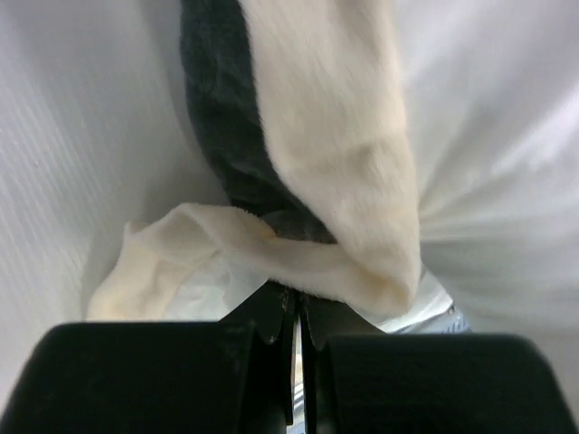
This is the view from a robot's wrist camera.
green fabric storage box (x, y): no green fabric storage box in view
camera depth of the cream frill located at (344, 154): 12.9 cm
